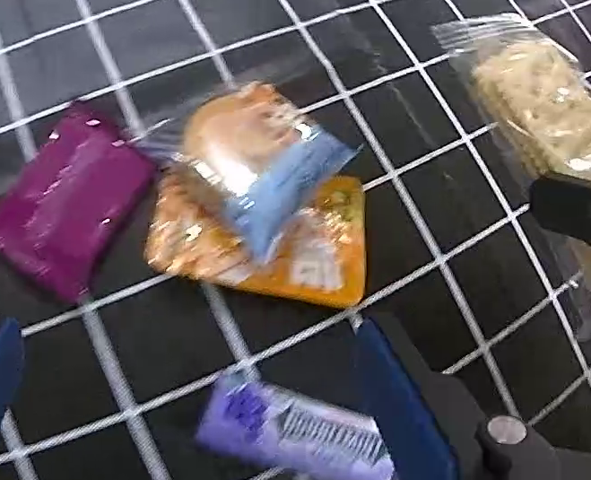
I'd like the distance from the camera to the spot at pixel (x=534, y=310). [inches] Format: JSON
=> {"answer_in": 10.2}
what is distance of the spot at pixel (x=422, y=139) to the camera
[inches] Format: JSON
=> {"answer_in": 10.7}
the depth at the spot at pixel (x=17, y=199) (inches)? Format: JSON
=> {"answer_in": 8.4}
